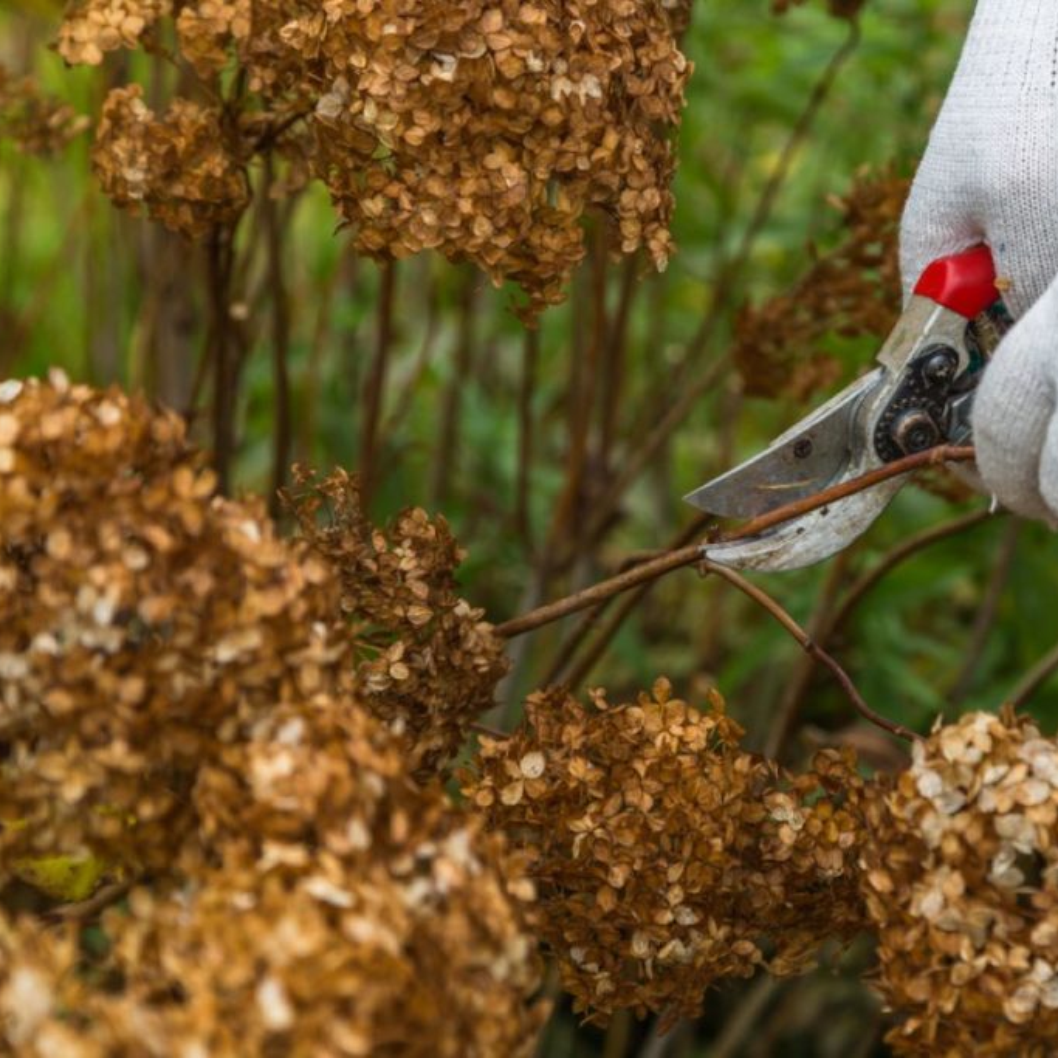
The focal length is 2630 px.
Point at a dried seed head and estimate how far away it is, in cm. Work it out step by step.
Location: (669, 848)
Edges: (473, 769), (858, 924)
Span in the image = sqrt((858 - 473)^2 + (924 - 769)^2) = 415 px
True span: about 10.6 cm
Distance from the camera = focal length * true span / span in the image = 2630 * 10.6 / 415 = 67.2 cm
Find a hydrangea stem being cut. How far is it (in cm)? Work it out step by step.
Location: (742, 532)
Edges: (499, 632), (965, 446)
Span in the image = sqrt((965 - 499)^2 + (632 - 446)^2) = 502 px
True span: about 13.3 cm
Distance from the camera = focal length * true span / span in the image = 2630 * 13.3 / 502 = 69.7 cm
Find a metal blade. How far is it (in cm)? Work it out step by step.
Location: (810, 533)
Edges: (721, 566), (905, 484)
Span in the image = sqrt((905 - 721)^2 + (566 - 484)^2) = 201 px
True span: about 5.5 cm
Distance from the camera = focal length * true span / span in the image = 2630 * 5.5 / 201 = 72.0 cm
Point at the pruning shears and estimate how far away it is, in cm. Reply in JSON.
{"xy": [900, 389], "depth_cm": 73.9}
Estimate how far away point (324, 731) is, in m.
0.58
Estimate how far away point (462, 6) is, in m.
0.66
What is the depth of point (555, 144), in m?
0.67
